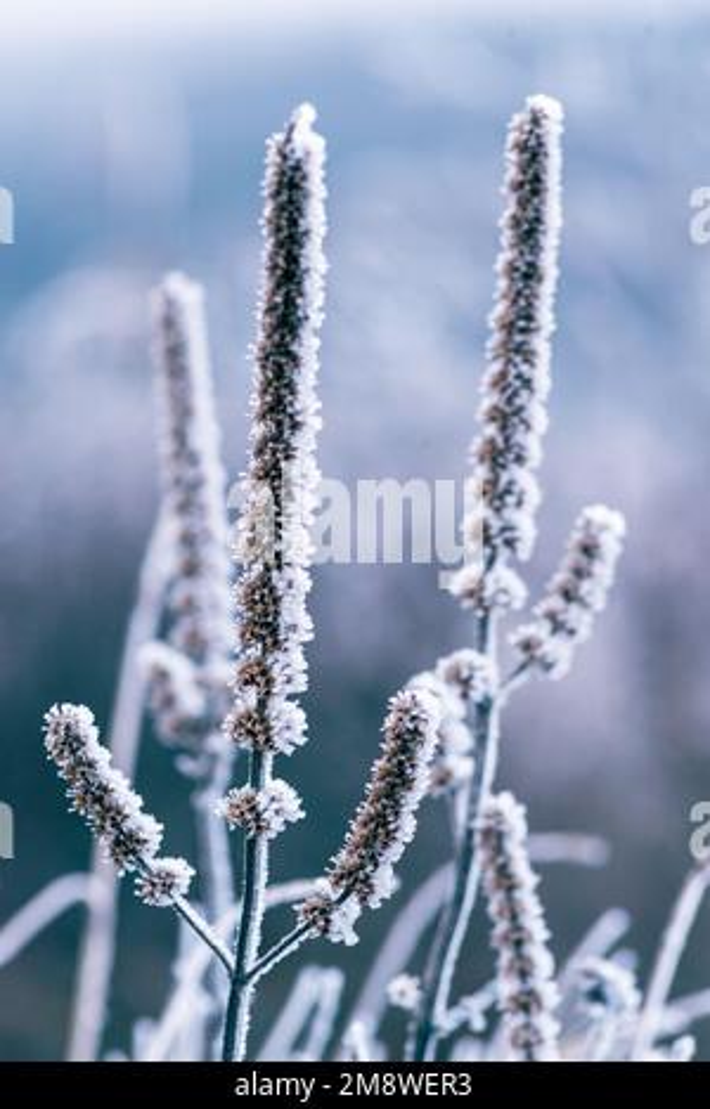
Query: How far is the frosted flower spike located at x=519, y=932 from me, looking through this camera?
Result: 35.9 centimetres
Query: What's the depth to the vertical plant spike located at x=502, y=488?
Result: 34.9 centimetres
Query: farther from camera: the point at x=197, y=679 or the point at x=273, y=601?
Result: the point at x=197, y=679
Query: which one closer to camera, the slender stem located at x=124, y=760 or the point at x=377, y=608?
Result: the slender stem located at x=124, y=760
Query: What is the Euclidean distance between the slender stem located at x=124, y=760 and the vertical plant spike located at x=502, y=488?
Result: 15.1 centimetres
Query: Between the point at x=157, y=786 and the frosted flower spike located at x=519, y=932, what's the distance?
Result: 29.3 centimetres
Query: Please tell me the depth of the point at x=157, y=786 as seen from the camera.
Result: 64.1 centimetres
